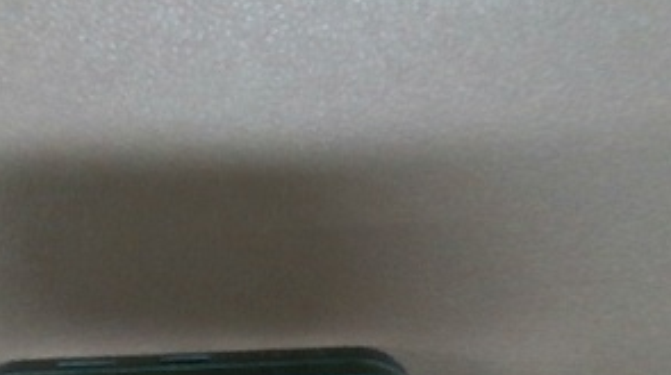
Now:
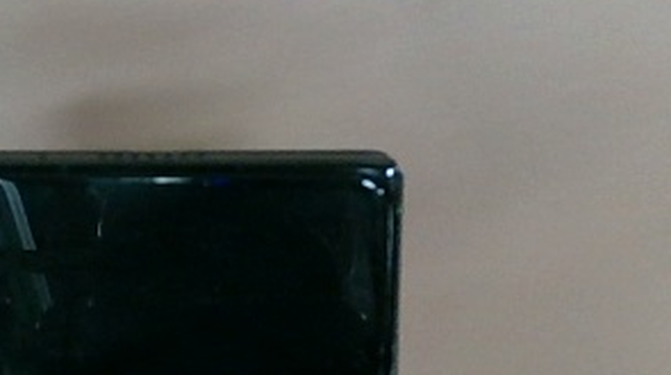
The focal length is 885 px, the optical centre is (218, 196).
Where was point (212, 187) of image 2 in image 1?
moved
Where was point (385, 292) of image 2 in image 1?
moved
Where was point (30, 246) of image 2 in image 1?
moved
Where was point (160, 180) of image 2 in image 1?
moved
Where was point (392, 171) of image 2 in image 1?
moved
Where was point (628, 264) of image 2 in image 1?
out of view
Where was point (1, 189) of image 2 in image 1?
moved
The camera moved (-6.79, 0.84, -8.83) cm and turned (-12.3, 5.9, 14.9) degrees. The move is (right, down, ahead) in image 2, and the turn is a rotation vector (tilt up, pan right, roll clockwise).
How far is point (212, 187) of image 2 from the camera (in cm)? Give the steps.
In image 1: it moved, so can't triangulate
Depth by eye ≈ 12.6 cm
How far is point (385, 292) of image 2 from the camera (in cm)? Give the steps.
In image 1: it moved, so can't triangulate
Depth by eye ≈ 13.1 cm
